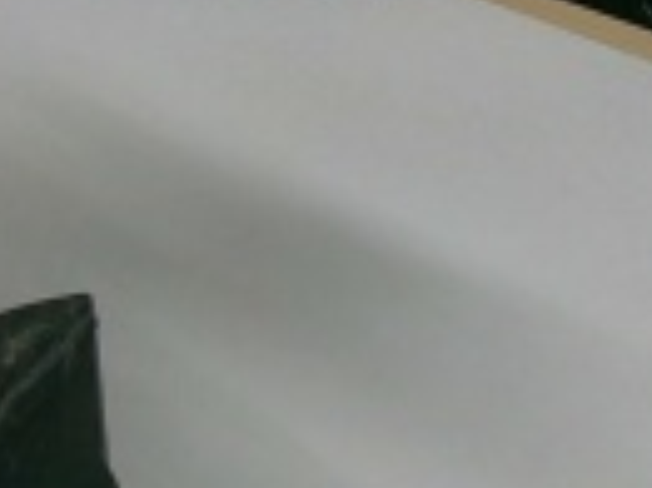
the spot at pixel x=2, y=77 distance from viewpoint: 43.6 cm
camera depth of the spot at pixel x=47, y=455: 8.2 cm
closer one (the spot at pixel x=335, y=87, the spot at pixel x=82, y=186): The spot at pixel x=82, y=186
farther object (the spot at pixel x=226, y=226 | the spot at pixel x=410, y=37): The spot at pixel x=410, y=37
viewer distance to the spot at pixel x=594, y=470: 25.2 cm
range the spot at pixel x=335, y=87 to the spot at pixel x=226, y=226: 12.5 cm
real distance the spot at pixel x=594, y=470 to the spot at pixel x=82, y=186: 19.4 cm
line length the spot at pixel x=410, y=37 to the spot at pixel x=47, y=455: 44.0 cm
